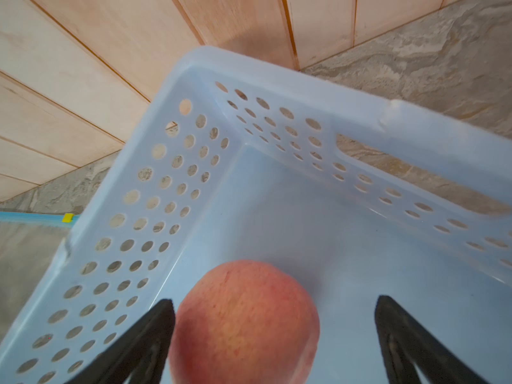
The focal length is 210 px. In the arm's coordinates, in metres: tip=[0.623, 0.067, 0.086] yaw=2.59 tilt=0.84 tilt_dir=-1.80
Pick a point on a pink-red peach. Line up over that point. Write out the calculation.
Pink-red peach: pixel (246, 332)
Spot straight below the gripper: (273, 311)
Error right in the image ≈ -0.007 m
Error up in the image ≈ -0.006 m
Image right, in the arm's axes = (cos(yaw), sin(yaw)) = (cos(2.59), sin(2.59)) = (-0.852, 0.524)
Image up, in the arm's axes = (-sin(yaw), cos(yaw)) = (-0.524, -0.852)
Move = error right * image right + error up * image up = -0.007 * (-0.852, 0.524) + (-0.006) * (-0.524, -0.852) = (0.009, 0.001) m
New position = tip + move = (0.623, 0.067) + (0.009, 0.001) = (0.632, 0.068) m
Distance to move = sqrt(0.009^2 + 0.001^2) = 0.009 m
Lined up before the move (within 0.02 m)? 0.009 < 0.02, so yes
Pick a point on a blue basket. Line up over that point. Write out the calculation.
Blue basket: pixel (221, 187)
Spot straight below the gripper: (273, 311)
Error right in the image ≈ -0.059 m
Error up in the image ≈ 0.074 m
Image right, in the arm's axes = (cos(yaw), sin(yaw)) = (cos(2.59), sin(2.59)) = (-0.852, 0.524)
Image up, in the arm's axes = (-sin(yaw), cos(yaw)) = (-0.524, -0.852)
Move = error right * image right + error up * image up = -0.059 * (-0.852, 0.524) + 0.074 * (-0.524, -0.852) = (0.011, -0.094) m
New position = tip + move = (0.623, 0.067) + (0.011, -0.094) = (0.634, -0.027) m
Distance to move = sqrt(0.011^2 + (-0.094)^2) = 0.095 m
Lined up before the move (within 0.02 m)? 0.095 >= 0.02, so no
